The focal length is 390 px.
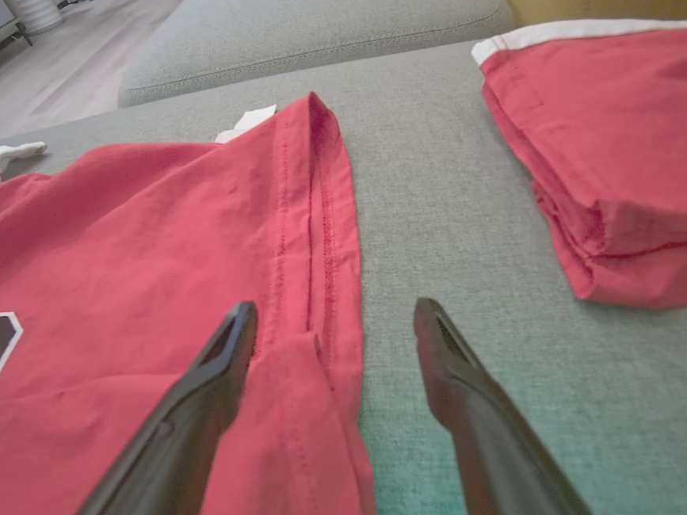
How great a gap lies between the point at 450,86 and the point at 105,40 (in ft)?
8.191

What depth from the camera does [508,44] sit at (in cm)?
21.7

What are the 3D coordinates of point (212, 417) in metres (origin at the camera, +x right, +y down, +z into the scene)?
(-0.026, 0.031, 0.074)

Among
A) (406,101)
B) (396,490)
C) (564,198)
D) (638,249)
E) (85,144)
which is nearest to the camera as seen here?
(396,490)

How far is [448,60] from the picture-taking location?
0.308m

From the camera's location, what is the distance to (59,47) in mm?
2216

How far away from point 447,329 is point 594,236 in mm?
92

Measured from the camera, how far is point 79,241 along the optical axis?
7.89 inches

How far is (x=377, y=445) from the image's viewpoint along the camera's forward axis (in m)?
0.123

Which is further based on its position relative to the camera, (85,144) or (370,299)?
(85,144)

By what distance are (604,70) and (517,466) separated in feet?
0.637

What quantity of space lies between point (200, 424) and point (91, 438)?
0.088 meters

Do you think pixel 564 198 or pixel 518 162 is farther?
pixel 518 162

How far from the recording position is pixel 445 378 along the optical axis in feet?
0.262

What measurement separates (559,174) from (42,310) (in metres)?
0.234

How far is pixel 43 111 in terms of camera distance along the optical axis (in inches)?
60.39

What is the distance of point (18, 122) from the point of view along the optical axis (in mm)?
1516

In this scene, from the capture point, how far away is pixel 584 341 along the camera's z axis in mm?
136

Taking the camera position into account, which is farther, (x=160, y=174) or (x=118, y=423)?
(x=160, y=174)

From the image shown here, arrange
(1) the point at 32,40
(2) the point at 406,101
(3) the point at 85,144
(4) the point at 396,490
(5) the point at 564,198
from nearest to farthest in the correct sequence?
(4) the point at 396,490
(5) the point at 564,198
(2) the point at 406,101
(3) the point at 85,144
(1) the point at 32,40

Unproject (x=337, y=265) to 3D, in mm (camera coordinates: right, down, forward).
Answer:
(-3, 4, 169)

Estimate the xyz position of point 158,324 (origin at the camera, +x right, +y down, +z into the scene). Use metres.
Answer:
(-0.077, 0.028, 0.158)

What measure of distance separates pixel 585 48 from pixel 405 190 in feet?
0.371
